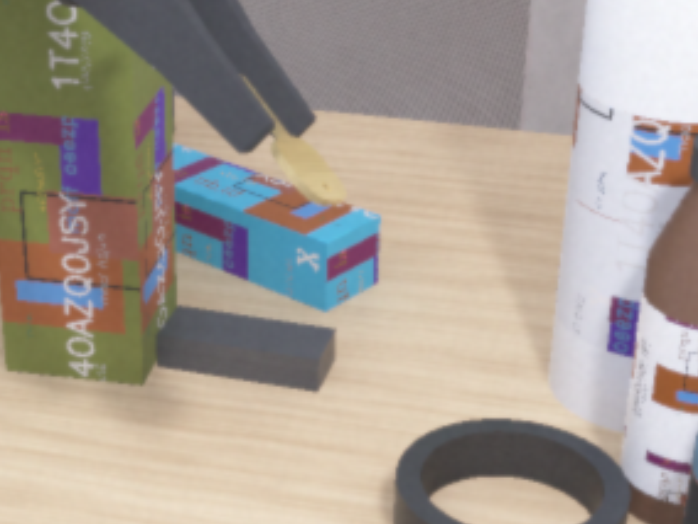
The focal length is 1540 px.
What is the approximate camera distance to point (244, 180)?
2.852 feet

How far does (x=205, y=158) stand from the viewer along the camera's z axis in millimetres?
897

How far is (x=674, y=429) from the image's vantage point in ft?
2.079

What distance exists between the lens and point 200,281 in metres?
0.849

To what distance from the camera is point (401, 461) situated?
2.140 feet

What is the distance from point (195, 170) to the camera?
880 millimetres

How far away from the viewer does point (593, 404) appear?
0.726 metres

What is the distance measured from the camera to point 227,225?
0.845 metres
